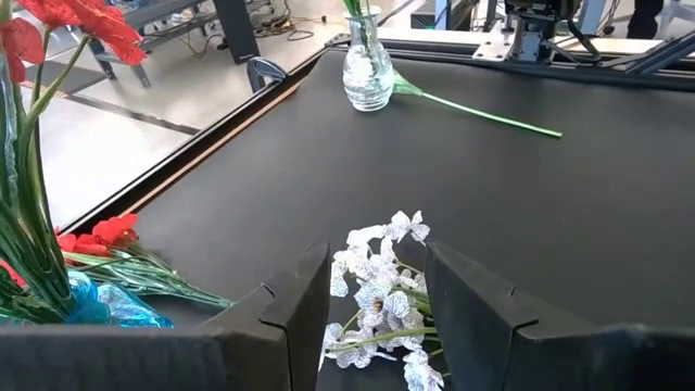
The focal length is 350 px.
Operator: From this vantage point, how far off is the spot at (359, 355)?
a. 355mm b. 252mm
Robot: b.
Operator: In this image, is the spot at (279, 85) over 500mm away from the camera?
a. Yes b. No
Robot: a.
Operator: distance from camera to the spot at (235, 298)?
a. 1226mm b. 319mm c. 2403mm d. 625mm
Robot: b.
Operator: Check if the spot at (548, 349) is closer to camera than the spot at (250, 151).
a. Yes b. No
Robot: a.
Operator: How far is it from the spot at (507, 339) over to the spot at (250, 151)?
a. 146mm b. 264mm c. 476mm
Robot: c.
